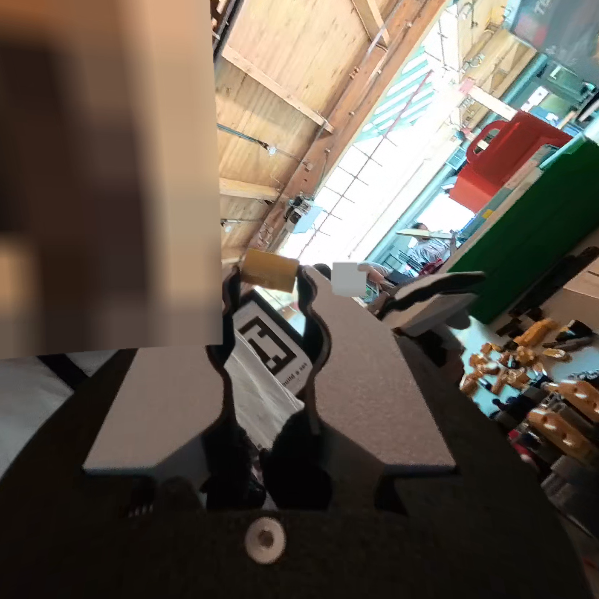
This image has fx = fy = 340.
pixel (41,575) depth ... 0.04m
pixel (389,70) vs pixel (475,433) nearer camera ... Pixel (475,433)
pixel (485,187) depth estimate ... 1.37m
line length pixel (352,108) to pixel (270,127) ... 1.39m
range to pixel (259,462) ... 0.23m
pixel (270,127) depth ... 4.49m
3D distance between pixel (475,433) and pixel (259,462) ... 0.20m
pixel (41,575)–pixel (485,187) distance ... 1.58m
